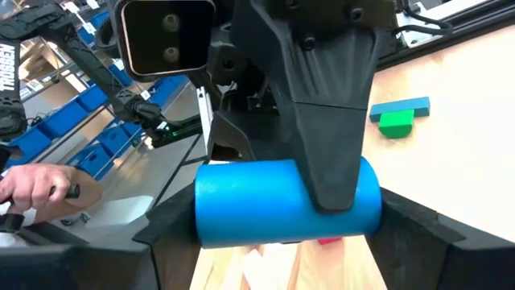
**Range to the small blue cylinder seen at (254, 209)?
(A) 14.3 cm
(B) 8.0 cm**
B

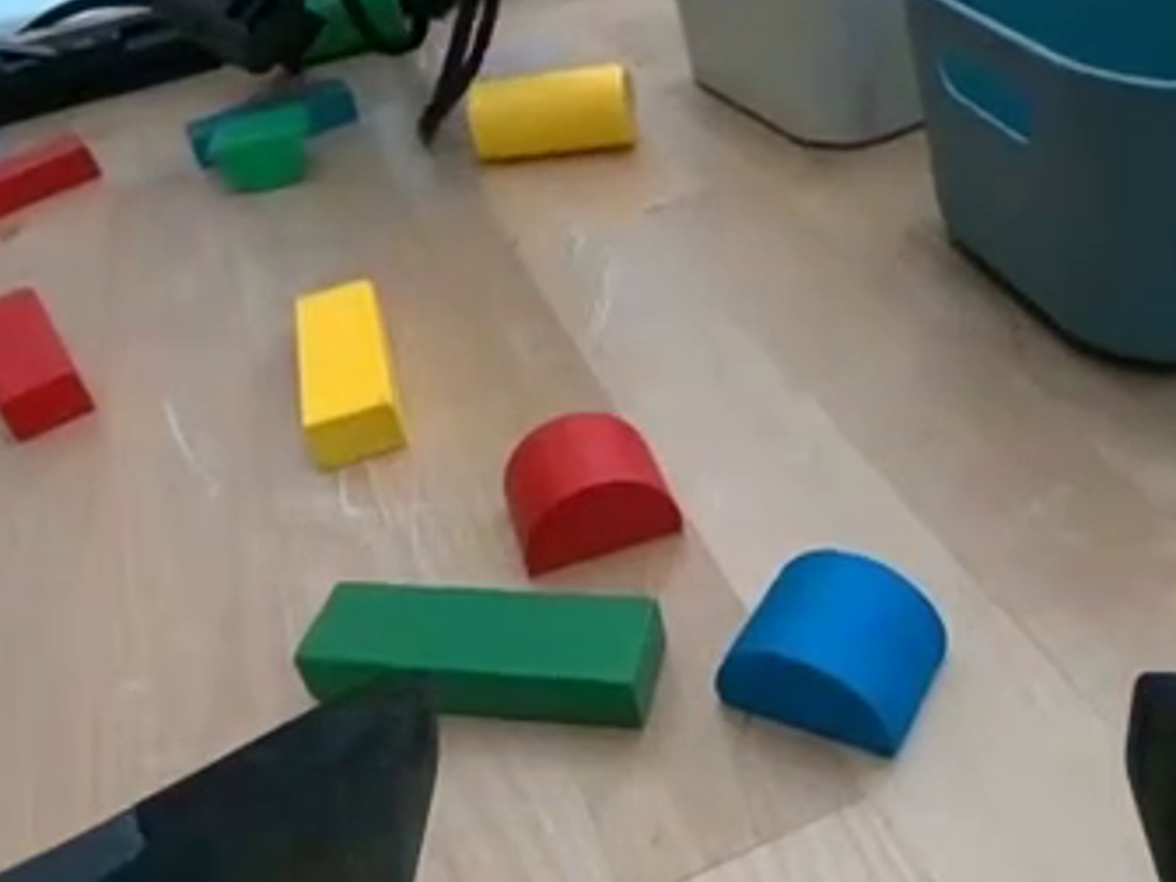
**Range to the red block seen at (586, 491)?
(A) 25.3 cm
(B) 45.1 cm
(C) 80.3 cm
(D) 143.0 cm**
A

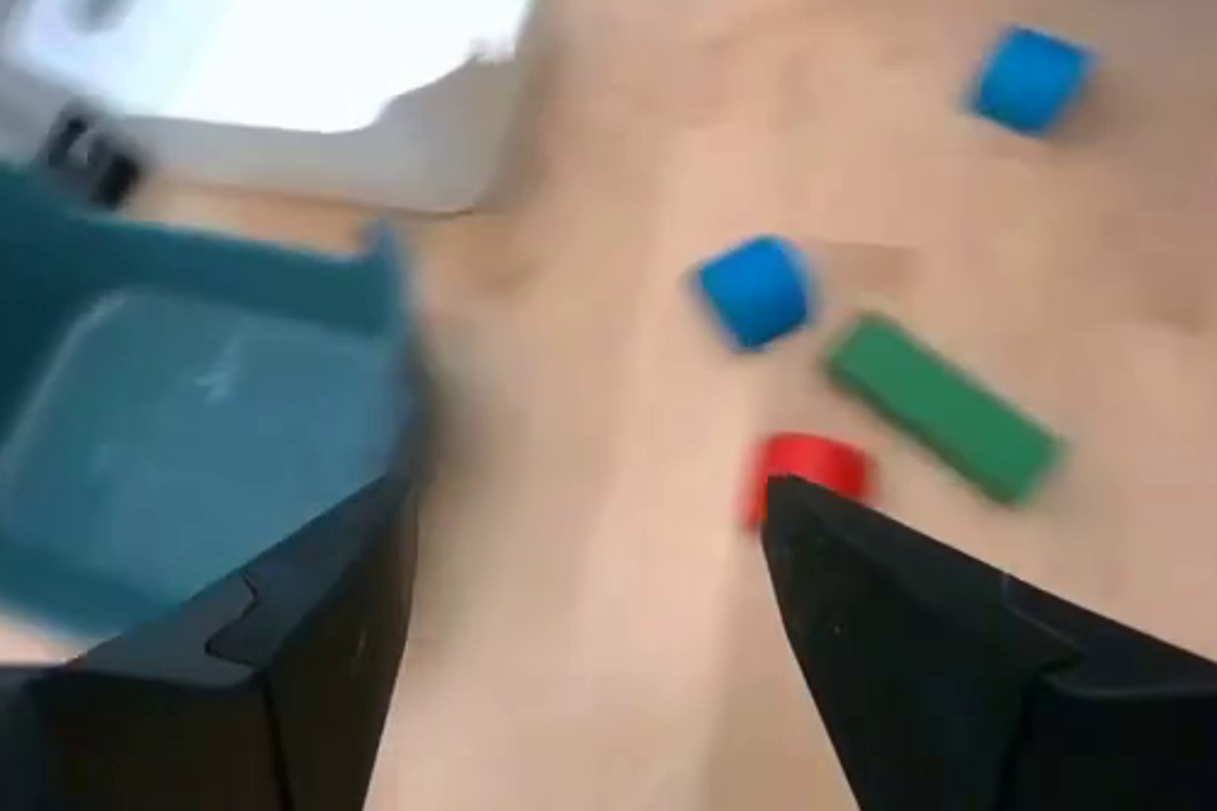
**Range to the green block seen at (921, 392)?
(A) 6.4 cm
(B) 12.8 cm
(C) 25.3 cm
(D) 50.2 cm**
C

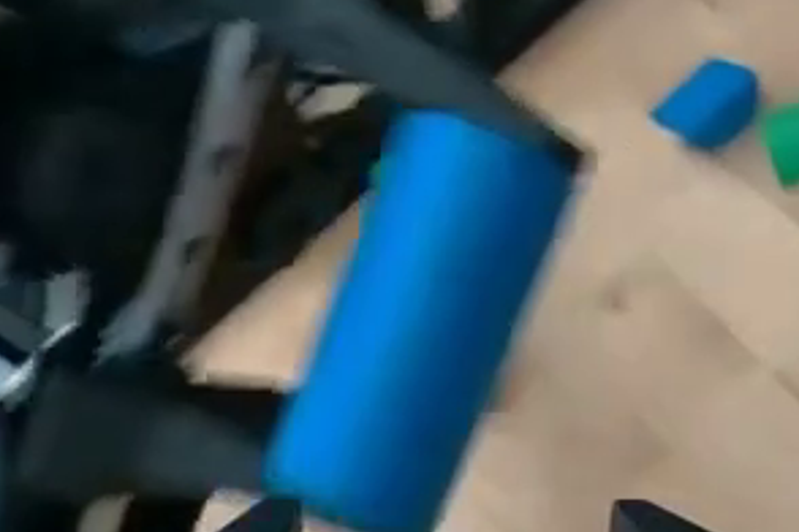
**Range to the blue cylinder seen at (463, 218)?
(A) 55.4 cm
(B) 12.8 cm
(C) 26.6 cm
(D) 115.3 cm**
B

